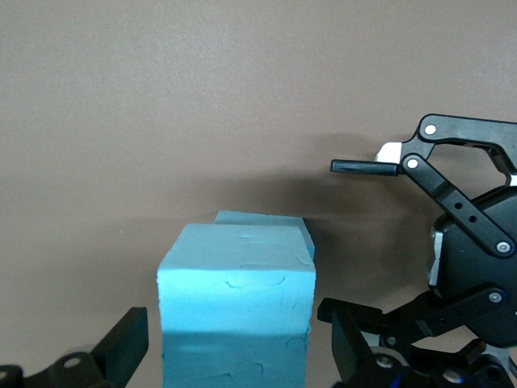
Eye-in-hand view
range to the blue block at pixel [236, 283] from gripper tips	5.1 centimeters.
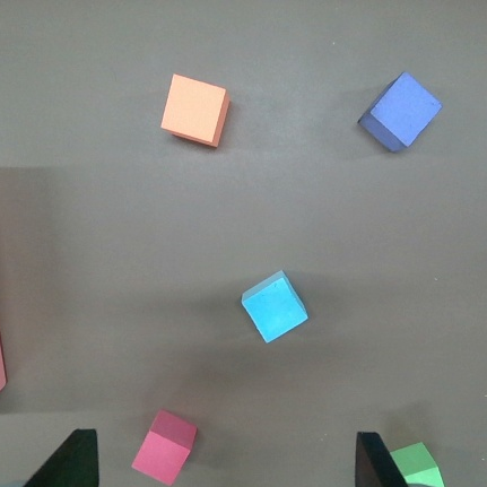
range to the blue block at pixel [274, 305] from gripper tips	36.1 centimeters.
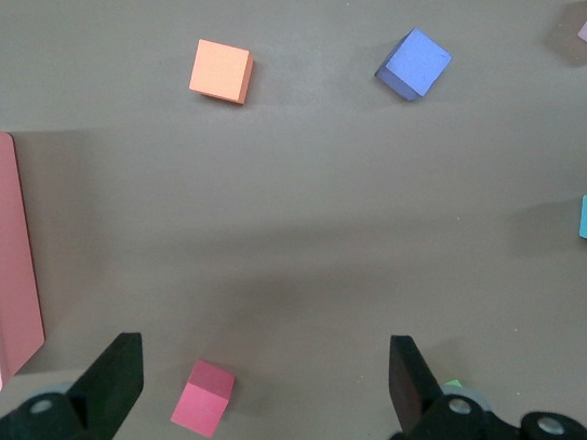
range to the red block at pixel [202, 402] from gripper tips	44.8 centimeters.
